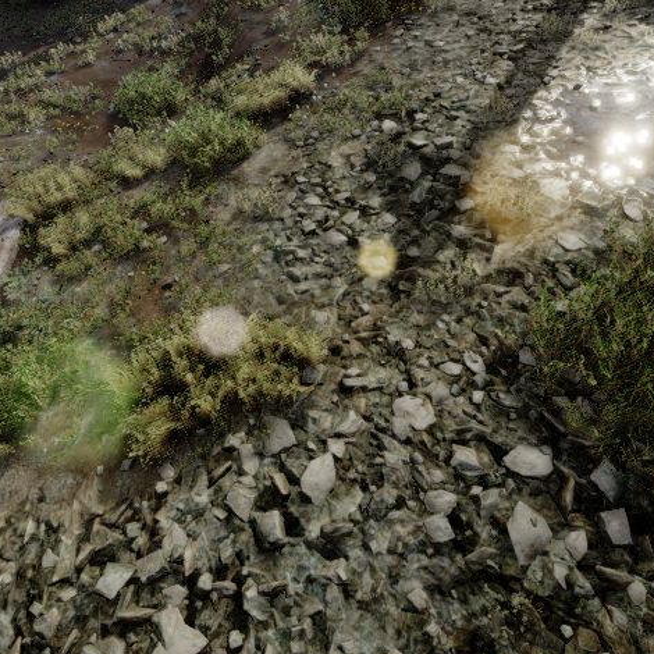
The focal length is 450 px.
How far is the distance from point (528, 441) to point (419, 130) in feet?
11.0

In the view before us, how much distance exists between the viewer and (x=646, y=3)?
5206mm

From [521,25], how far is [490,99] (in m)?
1.68

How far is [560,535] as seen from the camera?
2.54 meters

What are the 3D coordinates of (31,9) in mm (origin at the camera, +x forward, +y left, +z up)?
(9955, 7224, 7766)

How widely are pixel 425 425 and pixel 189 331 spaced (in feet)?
6.22

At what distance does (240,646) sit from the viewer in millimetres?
2481

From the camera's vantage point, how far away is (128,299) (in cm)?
405

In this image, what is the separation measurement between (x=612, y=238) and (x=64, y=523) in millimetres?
4349

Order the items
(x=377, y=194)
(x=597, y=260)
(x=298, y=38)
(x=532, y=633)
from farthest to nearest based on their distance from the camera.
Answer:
(x=298, y=38) → (x=377, y=194) → (x=597, y=260) → (x=532, y=633)

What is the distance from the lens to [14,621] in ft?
9.06

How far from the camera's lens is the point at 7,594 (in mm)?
2850

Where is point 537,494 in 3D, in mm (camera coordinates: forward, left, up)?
(2652, -1182, -930)

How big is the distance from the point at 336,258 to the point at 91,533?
2.69 meters

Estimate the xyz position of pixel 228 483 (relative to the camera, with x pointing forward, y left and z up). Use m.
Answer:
(2.98, 0.65, -1.01)

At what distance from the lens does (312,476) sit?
2882mm

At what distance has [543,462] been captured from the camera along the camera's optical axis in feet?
8.90

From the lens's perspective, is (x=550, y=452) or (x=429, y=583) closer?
(x=429, y=583)

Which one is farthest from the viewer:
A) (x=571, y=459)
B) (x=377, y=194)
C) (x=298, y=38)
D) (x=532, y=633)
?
(x=298, y=38)

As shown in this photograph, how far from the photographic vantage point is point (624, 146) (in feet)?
13.1

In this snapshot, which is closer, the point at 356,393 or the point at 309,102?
the point at 356,393

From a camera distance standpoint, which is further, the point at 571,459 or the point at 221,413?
the point at 221,413

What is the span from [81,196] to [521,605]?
236 inches
